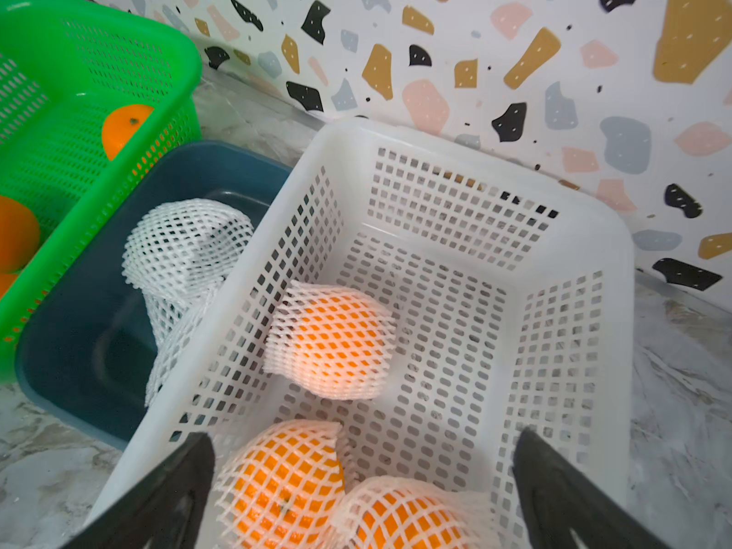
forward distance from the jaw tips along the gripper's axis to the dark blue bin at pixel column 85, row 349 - 147 mm
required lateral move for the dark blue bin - Left
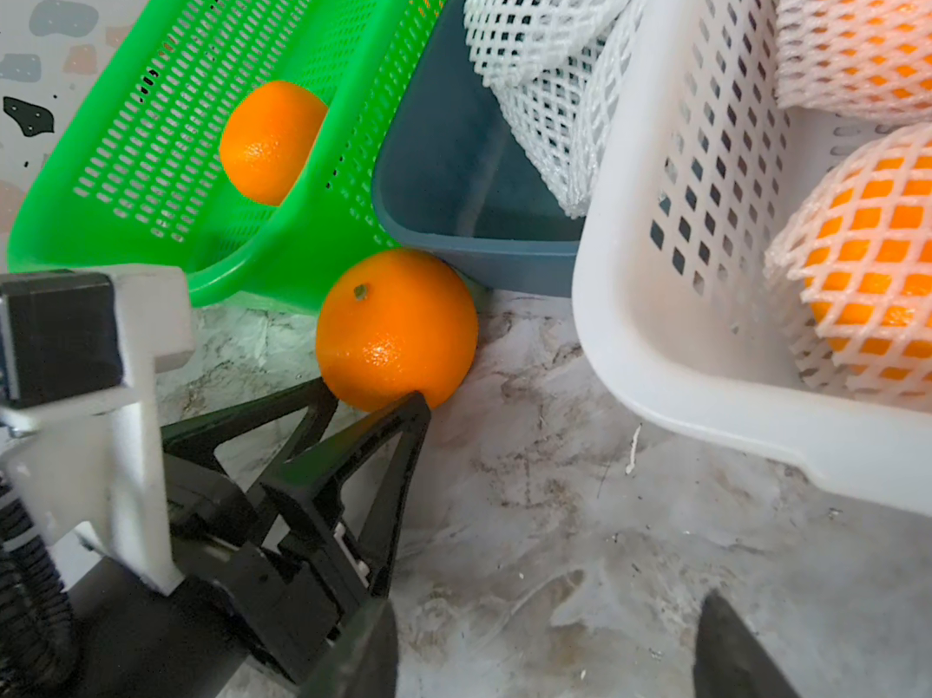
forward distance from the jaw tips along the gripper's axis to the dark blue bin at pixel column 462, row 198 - 245 mm
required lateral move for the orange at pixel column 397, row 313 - Left
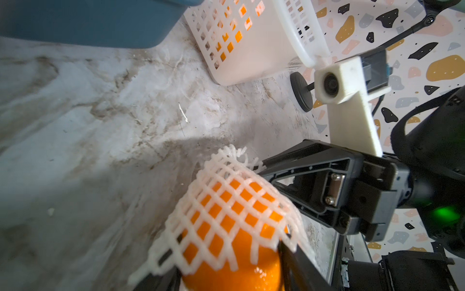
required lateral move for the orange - Right
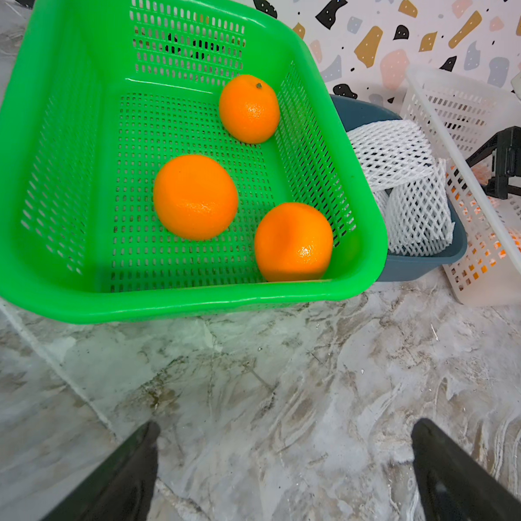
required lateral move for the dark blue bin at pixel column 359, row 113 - Right
